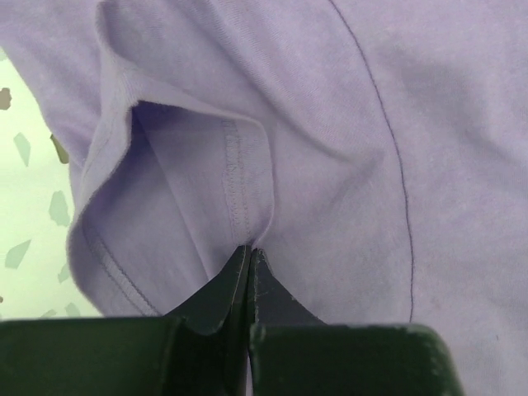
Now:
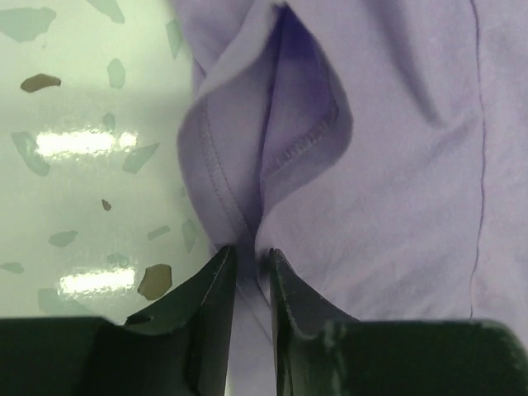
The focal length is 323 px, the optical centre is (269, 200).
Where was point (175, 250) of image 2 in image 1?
hidden
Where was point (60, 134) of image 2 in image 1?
out of view
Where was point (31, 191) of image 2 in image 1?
out of view
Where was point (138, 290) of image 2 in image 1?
hidden
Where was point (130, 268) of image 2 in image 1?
hidden
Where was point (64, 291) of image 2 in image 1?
out of view
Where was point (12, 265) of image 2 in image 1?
out of view
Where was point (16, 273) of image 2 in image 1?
out of view
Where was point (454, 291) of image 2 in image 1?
hidden
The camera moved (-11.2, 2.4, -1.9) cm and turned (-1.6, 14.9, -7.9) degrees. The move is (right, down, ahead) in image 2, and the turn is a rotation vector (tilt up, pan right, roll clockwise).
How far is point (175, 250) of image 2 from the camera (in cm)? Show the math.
Same point in image 1: hidden, so can't triangulate
Depth by eye ~ 15.0 cm
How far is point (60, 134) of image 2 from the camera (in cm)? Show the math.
Same point in image 1: out of view, so can't triangulate
Depth by eye ~ 13.0 cm
